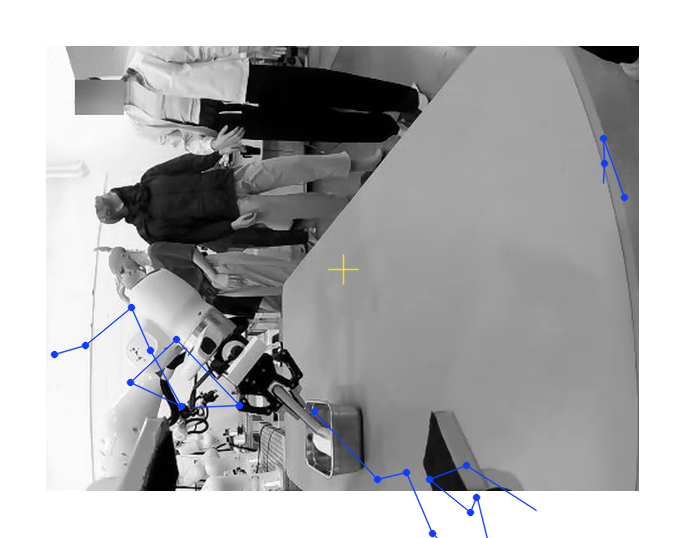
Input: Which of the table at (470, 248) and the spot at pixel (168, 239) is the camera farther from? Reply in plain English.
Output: For the table at (470, 248) versus the spot at pixel (168, 239), the deeper object is the spot at pixel (168, 239).
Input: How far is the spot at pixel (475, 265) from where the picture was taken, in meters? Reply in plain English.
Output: Relative to the camera, the spot at pixel (475, 265) sits at a depth of 0.447 metres.
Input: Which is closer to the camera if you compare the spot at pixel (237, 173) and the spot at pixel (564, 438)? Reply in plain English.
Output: Looking at the spot at pixel (237, 173) and the spot at pixel (564, 438), what sits nearer the lens is the spot at pixel (564, 438).
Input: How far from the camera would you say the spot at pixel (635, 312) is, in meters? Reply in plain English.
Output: In camera coordinates, the spot at pixel (635, 312) has a depth of 0.260 metres.
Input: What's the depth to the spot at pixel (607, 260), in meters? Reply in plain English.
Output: The spot at pixel (607, 260) appears at a camera distance of 0.284 metres.
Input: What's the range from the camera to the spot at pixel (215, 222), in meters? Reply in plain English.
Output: Looking through the camera, the spot at pixel (215, 222) is about 2.584 metres away.
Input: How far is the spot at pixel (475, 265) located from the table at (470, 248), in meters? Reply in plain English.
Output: The Euclidean distance from the spot at pixel (475, 265) to the table at (470, 248) measures 0.020 metres.
